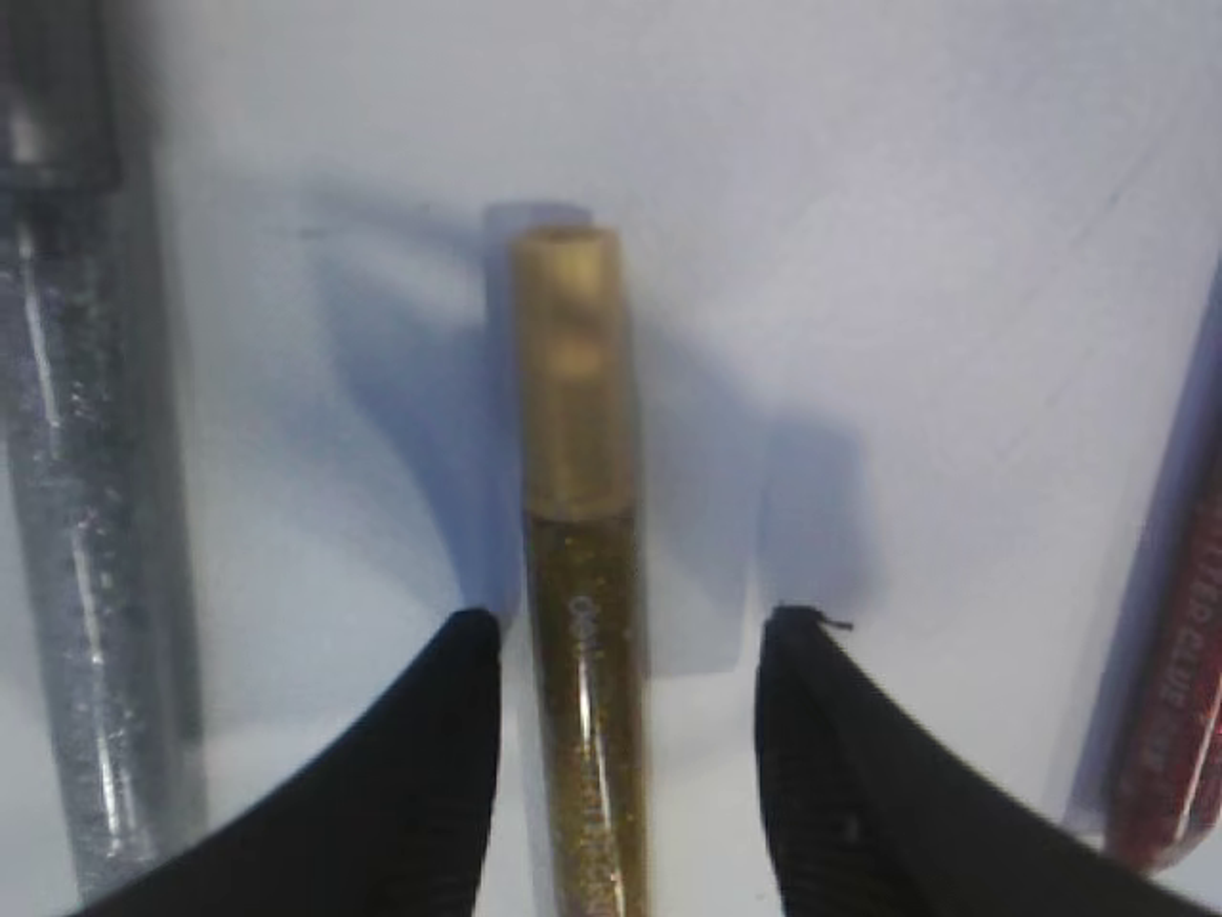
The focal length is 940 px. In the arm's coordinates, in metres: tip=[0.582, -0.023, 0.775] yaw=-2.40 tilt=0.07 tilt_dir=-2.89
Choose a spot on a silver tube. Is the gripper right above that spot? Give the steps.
Silver tube: at (88, 537)
Going straight down, the gripper lands at: (629, 675)
Offset right in the image ≈ -0.061 m
Offset up in the image ≈ 0.024 m
Image right, in the arm's axes = (cos(yaw), sin(yaw)) = (cos(-2.40), sin(-2.40)) = (-0.737, -0.675)
Image up, in the arm's axes = (-sin(yaw), cos(yaw)) = (0.675, -0.737)
Move = offset right × image right + offset up × image up = -0.061 × (-0.737, -0.675) + 0.024 × (0.675, -0.737) = (0.061, 0.023) m
Goal = tip + move = (0.582, -0.023) + (0.061, 0.023) = (0.643, 0.000) m
Distance to move = √(0.061² + 0.023²) = 0.065 m
Lined up (within 0.02 m)? 0.065 ≥ 0.02, so no
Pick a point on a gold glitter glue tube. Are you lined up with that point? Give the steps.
Gold glitter glue tube: at (577, 574)
Going straight down, the gripper lands at: (629, 675)
Offset right in the image ≈ -0.006 m
Offset up in the image ≈ 0.018 m
Image right, in the arm's axes = (cos(yaw), sin(yaw)) = (cos(-2.40), sin(-2.40)) = (-0.737, -0.675)
Image up, in the arm's axes = (-sin(yaw), cos(yaw)) = (0.675, -0.737)
Move = offset right × image right + offset up × image up = -0.006 × (-0.737, -0.675) + 0.018 × (0.675, -0.737) = (0.017, -0.009) m
Goal = tip + move = (0.582, -0.023) + (0.017, -0.009) = (0.599, -0.032) m
Distance to move = √(0.017² + (-0.009)²) = 0.019 m
Lined up (within 0.02 m)? 0.019 < 0.02, so yes
